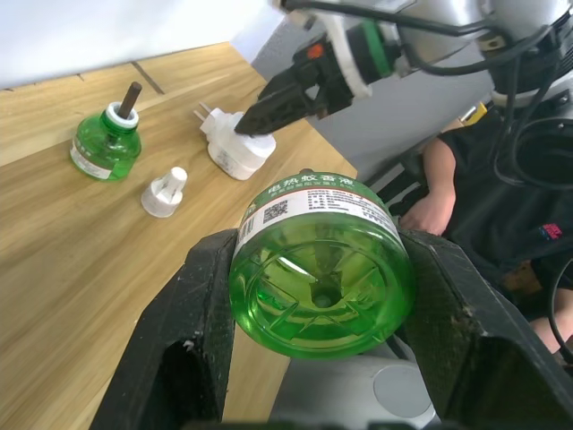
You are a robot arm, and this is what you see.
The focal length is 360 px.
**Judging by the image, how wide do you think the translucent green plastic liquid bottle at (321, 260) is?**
It's about 4.1 cm across.

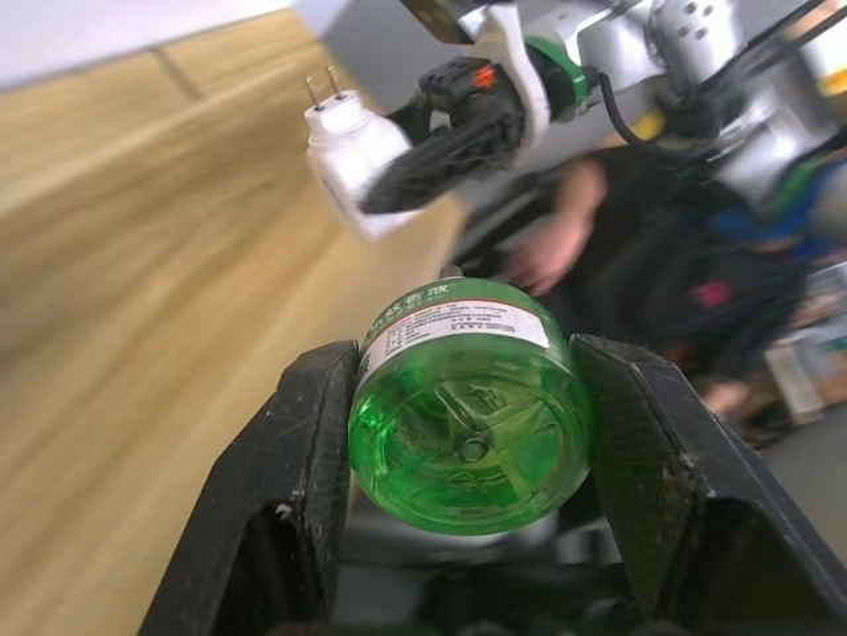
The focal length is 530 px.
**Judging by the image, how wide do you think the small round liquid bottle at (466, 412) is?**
It's about 3.7 cm across.

